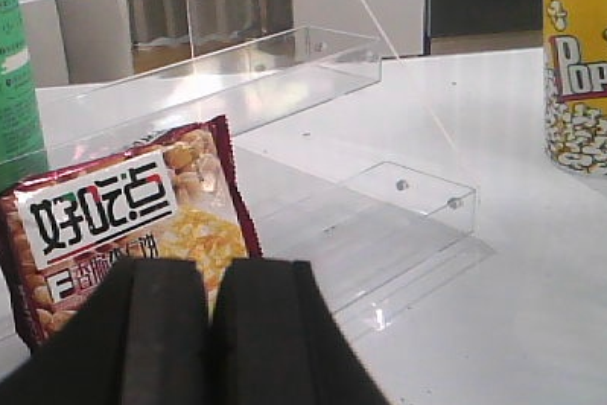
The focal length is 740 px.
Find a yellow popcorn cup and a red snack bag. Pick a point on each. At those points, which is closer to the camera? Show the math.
Yellow popcorn cup: at (603, 69), depth ≈ 54.0 cm
Red snack bag: at (160, 198), depth ≈ 38.0 cm
Compare the depths: 38.0 < 54.0
Closer: red snack bag
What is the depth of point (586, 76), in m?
0.551
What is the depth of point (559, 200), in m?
0.549
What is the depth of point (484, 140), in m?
0.668
